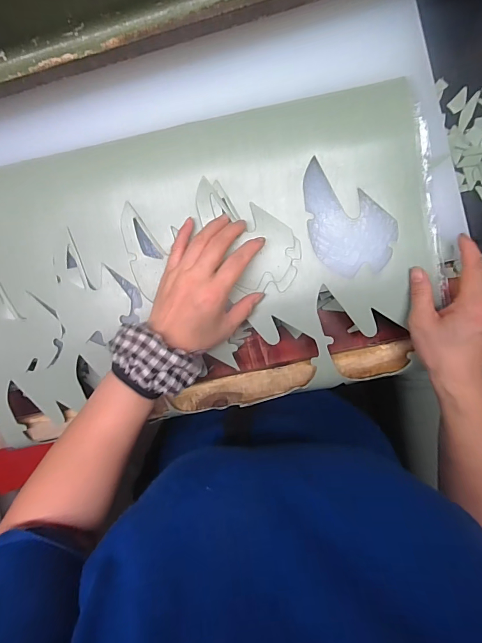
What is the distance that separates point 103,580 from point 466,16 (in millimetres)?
596

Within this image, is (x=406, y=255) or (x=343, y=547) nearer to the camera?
(x=343, y=547)

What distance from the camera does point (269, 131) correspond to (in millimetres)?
358

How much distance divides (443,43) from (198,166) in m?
0.296

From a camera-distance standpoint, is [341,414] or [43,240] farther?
[341,414]

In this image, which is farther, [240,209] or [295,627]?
[240,209]

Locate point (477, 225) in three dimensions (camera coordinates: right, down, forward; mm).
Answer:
(264, -112, 407)

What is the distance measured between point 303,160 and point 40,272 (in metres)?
0.320

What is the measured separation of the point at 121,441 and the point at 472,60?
21.26 inches

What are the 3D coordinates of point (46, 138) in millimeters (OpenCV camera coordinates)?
(-215, -205, 364)

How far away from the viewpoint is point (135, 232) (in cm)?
38.5

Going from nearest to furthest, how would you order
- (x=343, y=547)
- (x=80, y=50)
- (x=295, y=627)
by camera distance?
(x=295, y=627)
(x=343, y=547)
(x=80, y=50)

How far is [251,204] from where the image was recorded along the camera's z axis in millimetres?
377

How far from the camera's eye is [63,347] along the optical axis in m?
0.405

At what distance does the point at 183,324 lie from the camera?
0.336 metres

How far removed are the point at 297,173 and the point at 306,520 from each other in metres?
0.313

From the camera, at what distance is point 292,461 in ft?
0.871

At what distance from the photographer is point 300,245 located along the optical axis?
38.3 cm

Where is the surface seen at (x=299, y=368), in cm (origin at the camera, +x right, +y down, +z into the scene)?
(6.6, 5.0, 42.4)

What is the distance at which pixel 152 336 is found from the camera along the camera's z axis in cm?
32.3

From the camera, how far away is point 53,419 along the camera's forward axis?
427mm

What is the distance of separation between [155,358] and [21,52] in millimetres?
313

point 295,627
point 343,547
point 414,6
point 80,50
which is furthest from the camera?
point 414,6
